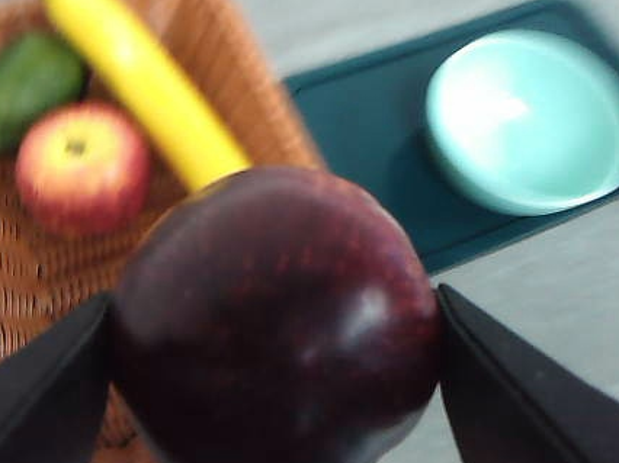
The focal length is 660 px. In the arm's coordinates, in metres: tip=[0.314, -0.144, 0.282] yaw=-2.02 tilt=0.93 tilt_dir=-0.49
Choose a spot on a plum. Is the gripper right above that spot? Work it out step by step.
Plum: pixel (279, 330)
Going straight down, the gripper lands at: (282, 307)
Gap right in the image ≈ -0.002 m
Gap up in the image ≈ -0.012 m
Image right, in the arm's axes = (cos(yaw), sin(yaw)) = (cos(-2.02), sin(-2.02)) = (-0.434, -0.901)
Image up, in the arm's axes = (-sin(yaw), cos(yaw)) = (0.901, -0.434)
Move = gap right × image right + gap up × image up = -0.002 × (-0.434, -0.901) + (-0.012) × (0.901, -0.434) = (-0.010, 0.007) m
Target = tip + move = (0.314, -0.144) + (-0.010, 0.007) = (0.304, -0.137) m
Distance to move = √((-0.010)² + 0.007²) = 0.012 m
Lined up (within 0.02 m)? 0.012 < 0.02, so yes
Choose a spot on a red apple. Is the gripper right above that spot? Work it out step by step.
Red apple: pixel (80, 167)
Going straight down, the gripper lands at: (282, 307)
Gap right in the image ≈ -0.091 m
Gap up in the image ≈ 0.131 m
Image right, in the arm's axes = (cos(yaw), sin(yaw)) = (cos(-2.02), sin(-2.02)) = (-0.434, -0.901)
Image up, in the arm's axes = (-sin(yaw), cos(yaw)) = (0.901, -0.434)
Move = gap right × image right + gap up × image up = -0.091 × (-0.434, -0.901) + 0.131 × (0.901, -0.434) = (0.158, 0.025) m
Target = tip + move = (0.314, -0.144) + (0.158, 0.025) = (0.472, -0.119) m
Distance to move = √(0.158² + 0.025²) = 0.160 m
Lined up (within 0.02 m)? 0.160 ≥ 0.02, so no
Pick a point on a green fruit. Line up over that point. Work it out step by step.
Green fruit: pixel (23, 84)
Going straight down, the gripper lands at: (282, 307)
Gap right in the image ≈ -0.132 m
Gap up in the image ≈ 0.189 m
Image right, in the arm's axes = (cos(yaw), sin(yaw)) = (cos(-2.02), sin(-2.02)) = (-0.434, -0.901)
Image up, in the arm's axes = (-sin(yaw), cos(yaw)) = (0.901, -0.434)
Move = gap right × image right + gap up × image up = -0.132 × (-0.434, -0.901) + 0.189 × (0.901, -0.434) = (0.228, 0.037) m
Target = tip + move = (0.314, -0.144) + (0.228, 0.037) = (0.542, -0.107) m
Distance to move = √(0.228² + 0.037²) = 0.231 m
Lined up before the move (within 0.02 m)? 0.231 ≥ 0.02, so no
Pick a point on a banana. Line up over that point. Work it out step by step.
Banana: pixel (143, 77)
Going straight down, the gripper lands at: (282, 307)
Gap right in the image ≈ -0.068 m
Gap up in the image ≈ 0.201 m
Image right, in the arm's axes = (cos(yaw), sin(yaw)) = (cos(-2.02), sin(-2.02)) = (-0.434, -0.901)
Image up, in the arm's axes = (-sin(yaw), cos(yaw)) = (0.901, -0.434)
Move = gap right × image right + gap up × image up = -0.068 × (-0.434, -0.901) + 0.201 × (0.901, -0.434) = (0.211, -0.026) m
Target = tip + move = (0.314, -0.144) + (0.211, -0.026) = (0.525, -0.170) m
Distance to move = √(0.211² + (-0.026)²) = 0.213 m
Lined up before the move (within 0.02 m)? 0.213 ≥ 0.02, so no
